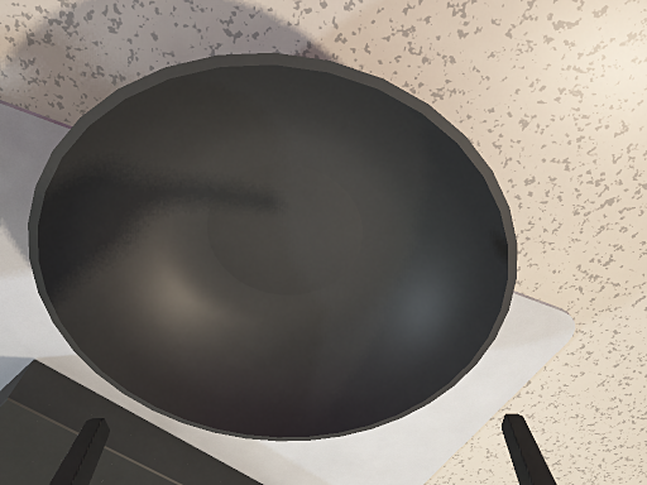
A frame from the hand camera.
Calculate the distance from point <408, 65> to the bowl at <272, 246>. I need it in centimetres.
9.4 cm
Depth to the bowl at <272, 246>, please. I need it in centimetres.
Roughly 20.7 cm.
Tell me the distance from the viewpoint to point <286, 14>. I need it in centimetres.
Point <286, 14> sits about 16.1 cm away.
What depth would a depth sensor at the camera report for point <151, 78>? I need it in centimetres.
Maybe 12.4 cm.
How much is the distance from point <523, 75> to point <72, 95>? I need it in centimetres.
It's about 17.0 cm.
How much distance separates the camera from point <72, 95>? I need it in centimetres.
Looks like 17.6 cm.
